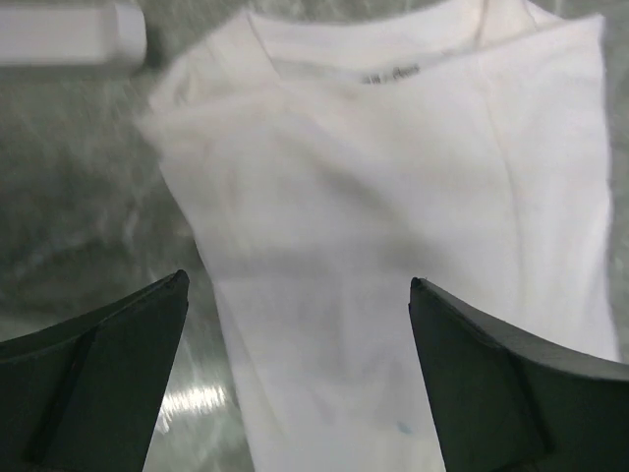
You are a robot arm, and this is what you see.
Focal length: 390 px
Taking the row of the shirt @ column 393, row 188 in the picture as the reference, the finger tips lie below it.
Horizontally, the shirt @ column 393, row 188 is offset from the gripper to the right.
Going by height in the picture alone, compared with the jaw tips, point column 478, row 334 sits lower.
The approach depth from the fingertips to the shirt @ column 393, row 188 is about 9.9 centimeters.
